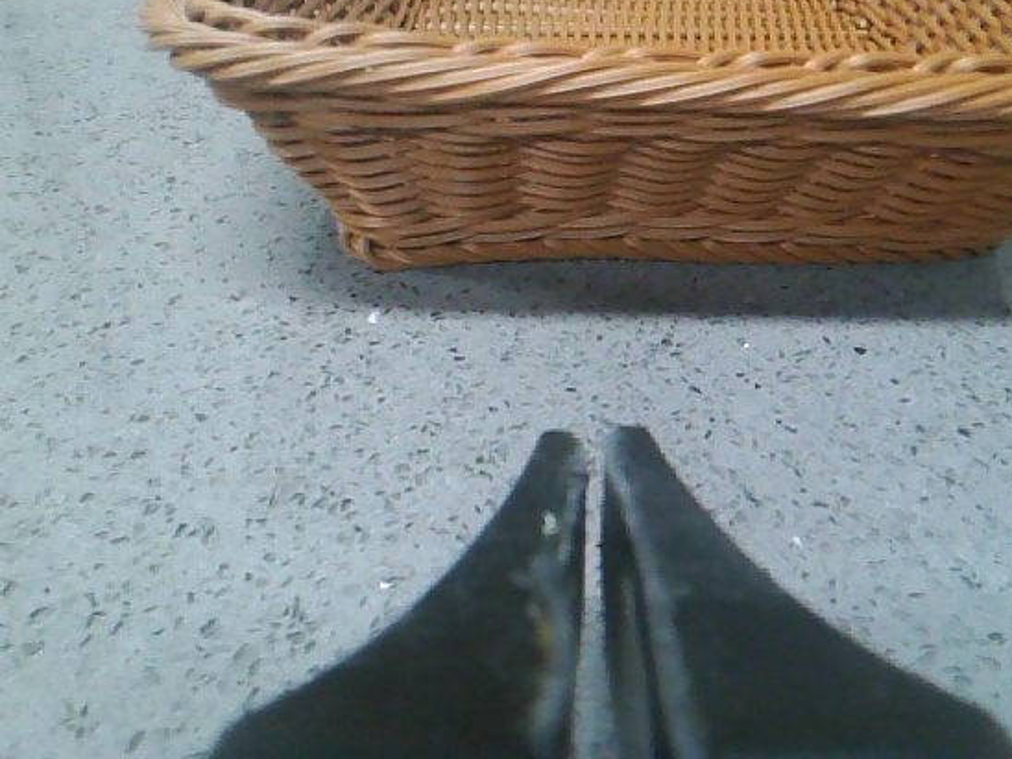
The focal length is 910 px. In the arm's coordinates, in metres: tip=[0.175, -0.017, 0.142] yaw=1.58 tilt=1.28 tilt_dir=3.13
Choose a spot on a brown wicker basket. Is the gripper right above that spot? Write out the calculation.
Brown wicker basket: pixel (665, 150)
Going straight down, the gripper lands at: (565, 701)
Error right in the image ~ 0.016 m
Error up in the image ~ 0.096 m
Image right, in the arm's axes = (cos(yaw), sin(yaw)) = (cos(1.58), sin(1.58)) = (-0.009, 1.000)
Image up, in the arm's axes = (-sin(yaw), cos(yaw)) = (-1.000, -0.009)
Move = error right * image right + error up * image up = 0.016 * (-0.009, 1.000) + 0.096 * (-1.000, -0.009) = (-0.096, 0.015) m
Goal = tip + move = (0.175, -0.017) + (-0.096, 0.015) = (0.079, -0.002) m
Length of the move = sqrt((-0.096)**2 + 0.015**2) = 0.097 m
Lined up (within 0.02 m)? 0.097 >= 0.02, so no
